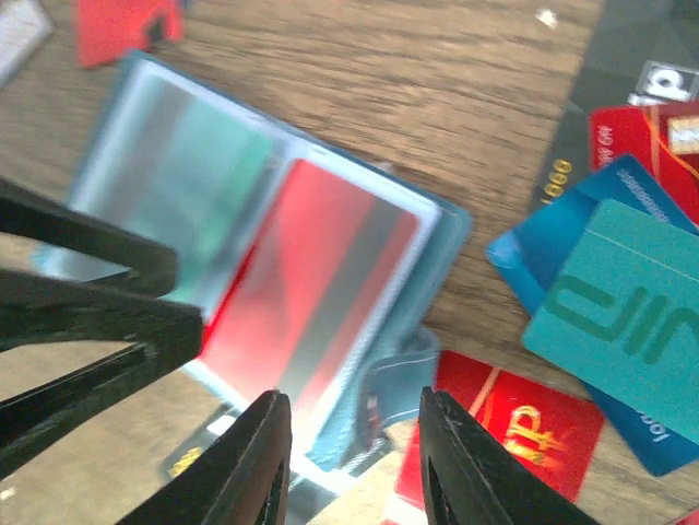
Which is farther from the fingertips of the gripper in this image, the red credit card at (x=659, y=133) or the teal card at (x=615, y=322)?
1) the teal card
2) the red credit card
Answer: 2)
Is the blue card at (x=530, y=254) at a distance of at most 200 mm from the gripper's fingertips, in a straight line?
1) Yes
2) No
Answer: 1)
